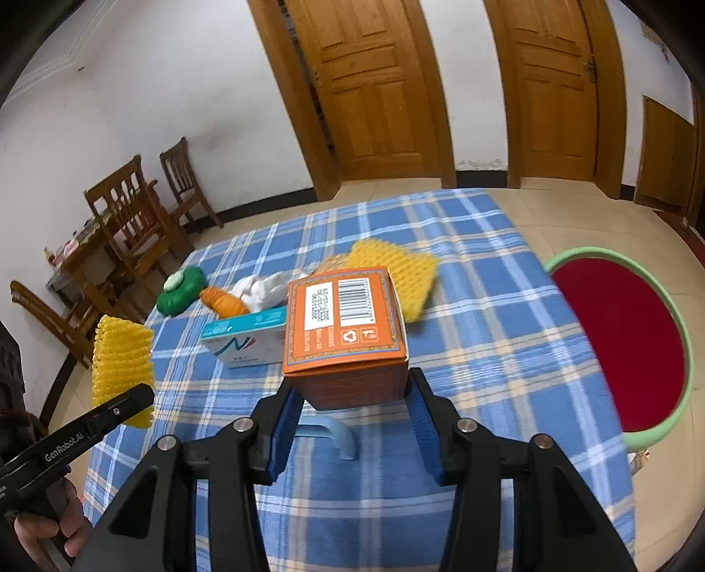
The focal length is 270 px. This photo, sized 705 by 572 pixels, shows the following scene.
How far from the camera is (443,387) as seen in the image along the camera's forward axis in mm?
178

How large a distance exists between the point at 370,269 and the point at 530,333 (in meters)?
0.157

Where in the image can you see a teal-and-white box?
(247, 339)

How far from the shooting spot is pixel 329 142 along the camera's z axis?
1884 mm

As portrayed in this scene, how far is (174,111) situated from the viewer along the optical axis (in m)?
1.392

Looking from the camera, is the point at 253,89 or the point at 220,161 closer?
the point at 253,89

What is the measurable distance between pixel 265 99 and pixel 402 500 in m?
2.014

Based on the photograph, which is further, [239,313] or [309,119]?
[309,119]

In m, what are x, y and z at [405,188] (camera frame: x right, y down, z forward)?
(0.357, -0.803, 1.710)

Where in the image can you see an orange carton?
[346, 325]

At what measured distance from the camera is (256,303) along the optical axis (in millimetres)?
263

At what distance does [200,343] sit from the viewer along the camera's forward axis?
28.2 centimetres

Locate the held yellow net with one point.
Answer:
(120, 357)

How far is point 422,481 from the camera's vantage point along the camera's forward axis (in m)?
0.136

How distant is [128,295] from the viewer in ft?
4.408

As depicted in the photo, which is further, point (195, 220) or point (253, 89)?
point (195, 220)

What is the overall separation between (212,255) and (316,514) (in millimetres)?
446

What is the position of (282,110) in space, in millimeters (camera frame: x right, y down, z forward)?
(-466, -1291, 1395)

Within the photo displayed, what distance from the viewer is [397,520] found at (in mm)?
122

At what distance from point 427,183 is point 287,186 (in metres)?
1.031
